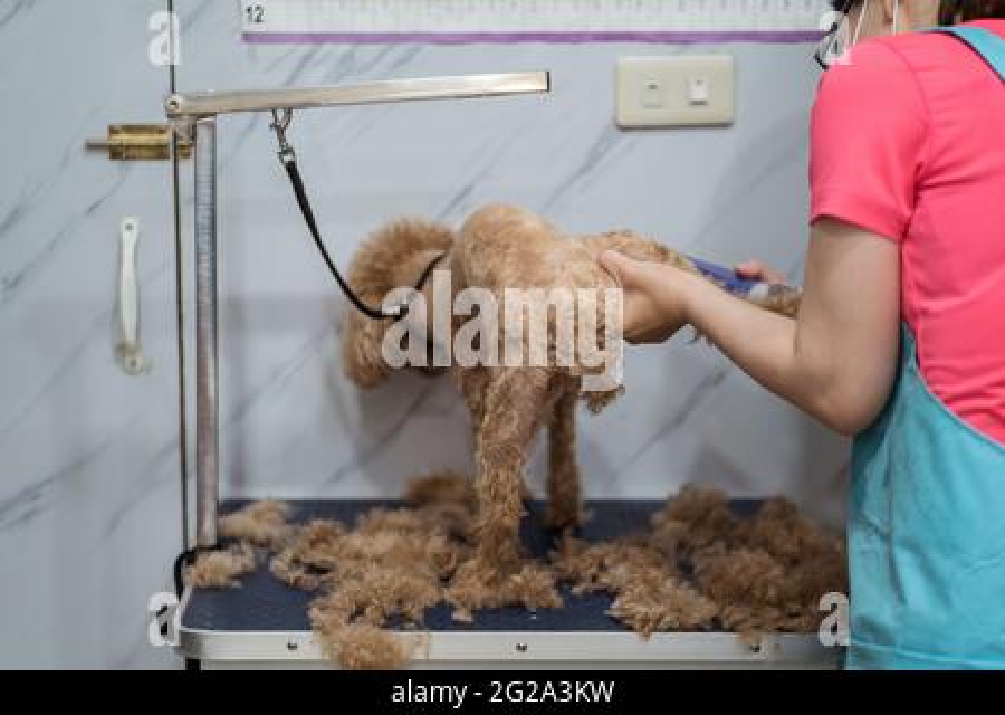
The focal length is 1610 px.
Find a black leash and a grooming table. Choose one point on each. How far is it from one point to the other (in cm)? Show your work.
Black leash: at (316, 231), depth ≈ 146.9 cm
Grooming table: at (490, 635), depth ≈ 139.4 cm
Difference in the image plane ≈ 38.9 cm
Depth difference = 146.9 - 139.4 = 7.5 cm
Distance = √(difference in the image plane² + depth difference²) = √(38.9² + 7.5²) = 39.6 cm
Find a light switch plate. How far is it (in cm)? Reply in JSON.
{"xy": [675, 90], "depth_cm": 165.5}
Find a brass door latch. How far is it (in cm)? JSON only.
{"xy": [139, 144], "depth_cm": 165.6}
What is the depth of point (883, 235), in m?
1.183
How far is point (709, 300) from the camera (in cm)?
131.5
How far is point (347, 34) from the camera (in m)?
1.637
